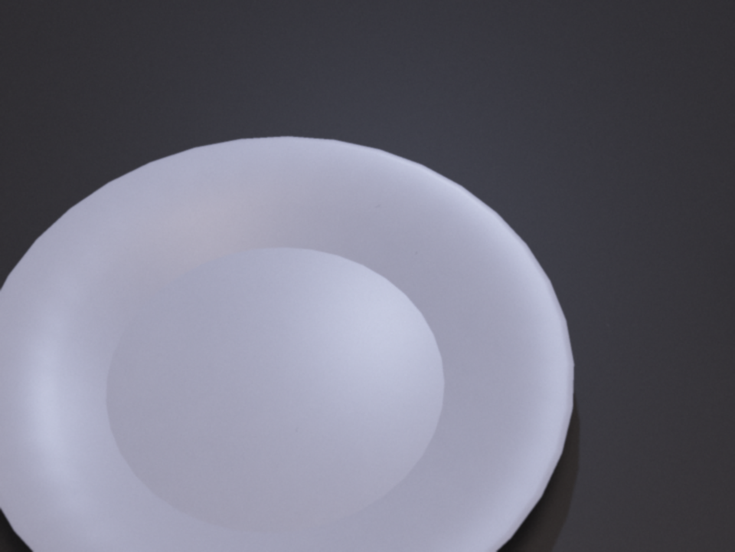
the plate near <279, 361> z-depth	24 in
the plate near <279, 361> distance from point <71, 354>	3 in
lens-to-point <516, 295> distance	24 in
point <548, 176> z distance from camera	27 in
deeper of point <526, 182> and point <227, 471>	point <526, 182>
camera-to-point <667, 349> distance	24 in
